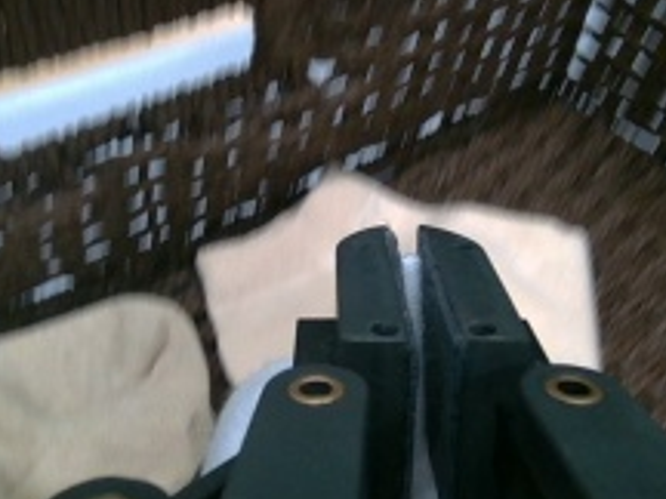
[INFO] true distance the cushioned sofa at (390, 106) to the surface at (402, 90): Can't see any cushioned sofa
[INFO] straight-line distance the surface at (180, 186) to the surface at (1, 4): 7.3 centimeters
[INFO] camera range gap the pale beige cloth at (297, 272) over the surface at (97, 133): 3.8 centimeters
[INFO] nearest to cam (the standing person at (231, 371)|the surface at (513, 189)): No standing person visible
